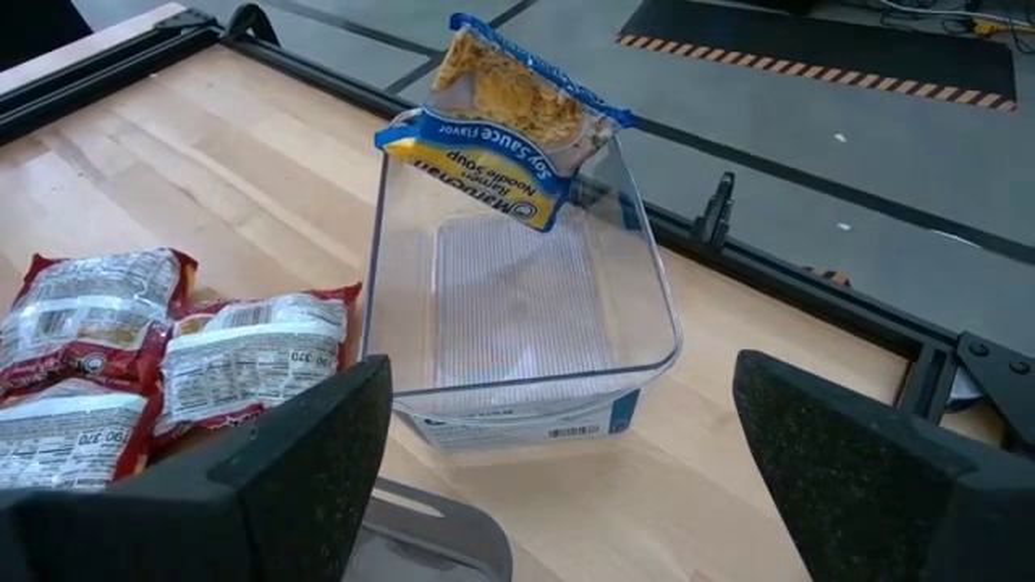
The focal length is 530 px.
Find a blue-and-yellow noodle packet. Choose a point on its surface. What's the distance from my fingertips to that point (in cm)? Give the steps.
Where the fingertips would meet: at (567, 379), depth ≈ 10.9 cm
Blue-and-yellow noodle packet: at (508, 128), depth ≈ 31.5 cm
Ahead = object depth - fingertip depth = 31.5 - 10.9 = 20.6 cm
Right of the fingertips ≈ -1.5 cm
Down from the fingertips ≈ -11.6 cm
Distance = sqrt(ahead^2 + right^2 + down^2) = sqrt(20.6^2 + (-1.5)^2 + (-11.6)^2) = 23.7 cm
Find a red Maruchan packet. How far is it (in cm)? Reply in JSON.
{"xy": [256, 348], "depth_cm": 33.1}
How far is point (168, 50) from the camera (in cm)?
67.1
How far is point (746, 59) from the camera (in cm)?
217.2
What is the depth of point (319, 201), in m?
0.48
